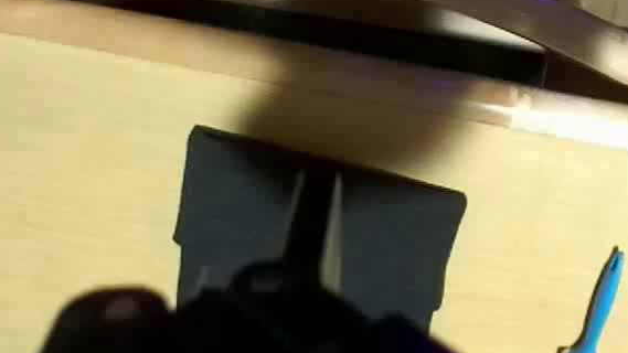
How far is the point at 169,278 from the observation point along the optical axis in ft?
2.066

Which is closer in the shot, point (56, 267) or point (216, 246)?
point (216, 246)

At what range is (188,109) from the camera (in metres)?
0.581

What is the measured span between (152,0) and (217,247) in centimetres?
20.4

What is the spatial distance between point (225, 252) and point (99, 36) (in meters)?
0.174

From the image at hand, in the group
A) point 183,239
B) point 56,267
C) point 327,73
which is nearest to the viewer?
point 327,73

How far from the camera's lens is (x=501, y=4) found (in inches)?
16.35

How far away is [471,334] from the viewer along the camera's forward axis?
597 millimetres

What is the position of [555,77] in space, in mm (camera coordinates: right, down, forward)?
(177, -72, 574)

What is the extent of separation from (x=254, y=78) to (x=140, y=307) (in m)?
0.459

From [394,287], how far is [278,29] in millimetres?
214

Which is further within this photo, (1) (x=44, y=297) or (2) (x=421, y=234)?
(1) (x=44, y=297)

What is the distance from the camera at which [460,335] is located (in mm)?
599

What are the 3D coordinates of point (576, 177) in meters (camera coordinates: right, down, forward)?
(0.179, 0.001, 0.540)

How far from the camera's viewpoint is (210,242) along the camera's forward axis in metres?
0.586

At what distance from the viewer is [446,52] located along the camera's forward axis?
59.7cm

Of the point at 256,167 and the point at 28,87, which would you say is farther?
the point at 28,87

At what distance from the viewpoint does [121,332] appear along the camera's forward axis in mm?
108

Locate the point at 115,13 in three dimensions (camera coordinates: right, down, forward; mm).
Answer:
(-138, -115, 580)

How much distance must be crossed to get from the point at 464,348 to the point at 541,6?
286 millimetres

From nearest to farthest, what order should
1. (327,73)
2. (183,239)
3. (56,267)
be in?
(327,73) < (183,239) < (56,267)

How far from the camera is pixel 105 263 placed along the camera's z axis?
63.6 cm

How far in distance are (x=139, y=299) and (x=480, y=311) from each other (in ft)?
1.649
